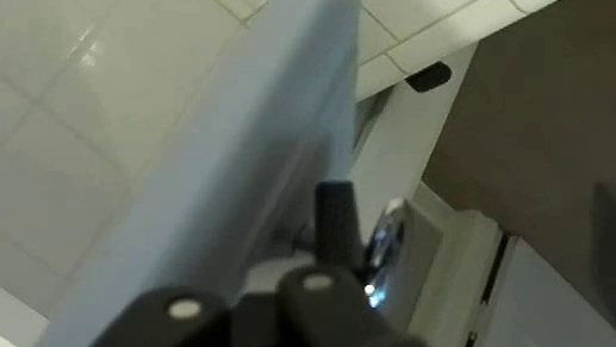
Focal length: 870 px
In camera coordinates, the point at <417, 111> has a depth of 1.04 m.
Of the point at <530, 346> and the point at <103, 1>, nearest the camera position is the point at <103, 1>.
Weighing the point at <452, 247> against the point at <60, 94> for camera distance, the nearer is the point at <60, 94>.
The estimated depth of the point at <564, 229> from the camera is 2.62 m.
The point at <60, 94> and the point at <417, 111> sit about 0.43 m from each other.
